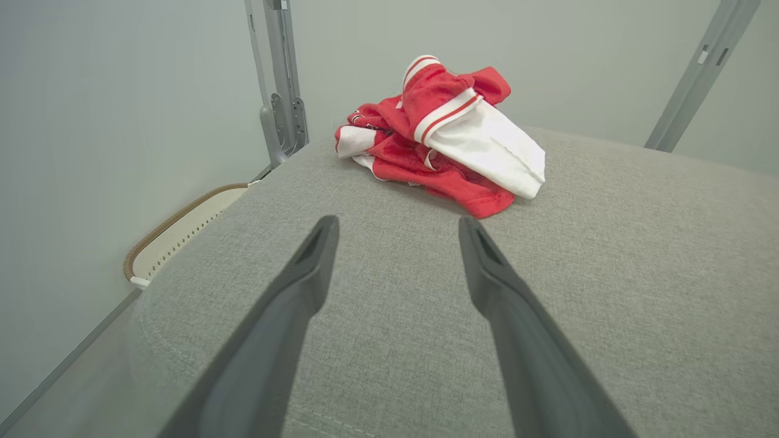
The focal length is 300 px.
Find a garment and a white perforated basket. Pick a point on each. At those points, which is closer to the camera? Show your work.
Garment: at (431, 139), depth ≈ 26.5 cm
White perforated basket: at (155, 250), depth ≈ 53.5 cm
Comparison: 26.5 < 53.5
Closer: garment
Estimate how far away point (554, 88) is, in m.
0.709
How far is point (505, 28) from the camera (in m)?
0.671
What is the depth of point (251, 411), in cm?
5.5
